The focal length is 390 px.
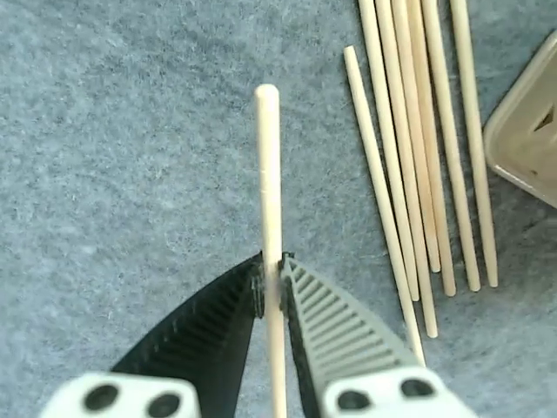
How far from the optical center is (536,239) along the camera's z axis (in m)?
0.202

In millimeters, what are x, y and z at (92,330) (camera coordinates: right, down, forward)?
(-102, 67, 217)

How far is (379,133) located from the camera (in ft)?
0.604

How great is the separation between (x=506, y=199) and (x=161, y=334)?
17.7 centimetres

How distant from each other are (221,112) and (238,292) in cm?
9.8

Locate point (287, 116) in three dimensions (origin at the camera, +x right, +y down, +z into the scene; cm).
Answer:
(0.4, -4.2, 17.9)

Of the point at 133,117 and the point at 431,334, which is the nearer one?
the point at 133,117

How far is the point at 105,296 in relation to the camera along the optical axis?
0.209 m

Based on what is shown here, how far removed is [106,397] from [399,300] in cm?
16.9

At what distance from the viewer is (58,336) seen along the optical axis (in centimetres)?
21.7

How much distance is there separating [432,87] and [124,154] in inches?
5.67

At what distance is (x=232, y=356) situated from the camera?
94 millimetres

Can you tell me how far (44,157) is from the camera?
0.184 m

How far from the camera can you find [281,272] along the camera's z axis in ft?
0.390

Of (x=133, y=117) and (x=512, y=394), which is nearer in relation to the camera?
(x=133, y=117)

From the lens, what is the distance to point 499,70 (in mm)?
173

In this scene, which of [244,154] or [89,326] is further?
[89,326]
